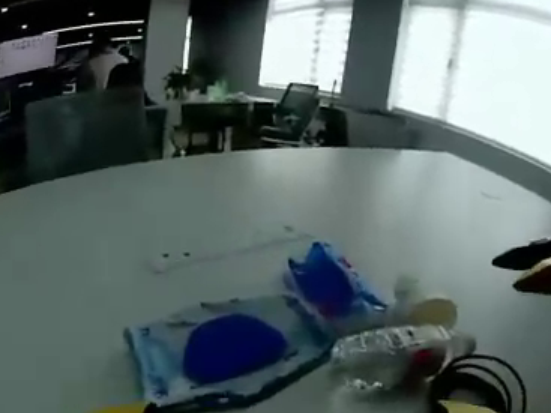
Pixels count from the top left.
Input: I'd like the distance from the camera to the surface at [331, 132]. Answer in centimeters. Round it. Return JSON.
Output: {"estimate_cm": 239}
Input: Ranking the surface at [509, 389] and the surface at [511, 99] by distance from the camera, which comes out farther? Return JSON.
Output: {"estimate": "surface at [511, 99]"}
Input: I'm checking: the surface at [328, 132] further than 330 cm from the camera? Return JSON.
Output: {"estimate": false}
Input: Would the surface at [123, 204] be farther from the viewpoint than the surface at [57, 325]? Return JSON.
Output: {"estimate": true}
